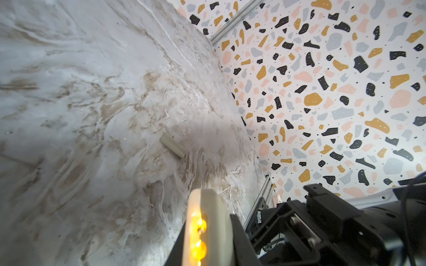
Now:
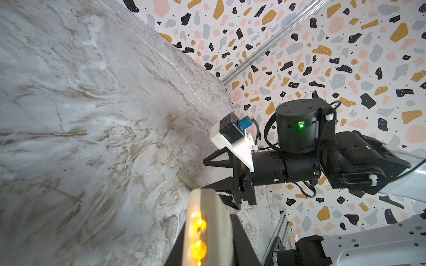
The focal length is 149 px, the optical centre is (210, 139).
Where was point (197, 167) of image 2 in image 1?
[182, 133]
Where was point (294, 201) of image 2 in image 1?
[279, 165]
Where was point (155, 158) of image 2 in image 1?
[133, 121]
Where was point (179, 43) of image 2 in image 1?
out of view
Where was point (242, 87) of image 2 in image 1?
[233, 48]
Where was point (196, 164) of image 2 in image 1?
[182, 129]
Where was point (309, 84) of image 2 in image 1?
[304, 45]
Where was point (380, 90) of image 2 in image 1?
[374, 52]
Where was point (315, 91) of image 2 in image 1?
[309, 53]
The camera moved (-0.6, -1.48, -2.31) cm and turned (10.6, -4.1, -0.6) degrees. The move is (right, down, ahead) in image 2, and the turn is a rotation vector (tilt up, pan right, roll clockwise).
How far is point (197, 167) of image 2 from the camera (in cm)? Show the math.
In image 1: (182, 133)
Lens distortion: small
With the camera's turn undone = (182, 133) rotated by (-10.6, 4.1, 0.6) degrees = (193, 160)
Parallax in y = 160 - 167 = -7 px, too small to triangulate
Depth ≈ 35.6 cm
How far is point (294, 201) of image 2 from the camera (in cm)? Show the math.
In image 1: (279, 165)
Lens distortion: small, but non-square pixels can throw off triangulation
Depth ≈ 69.8 cm
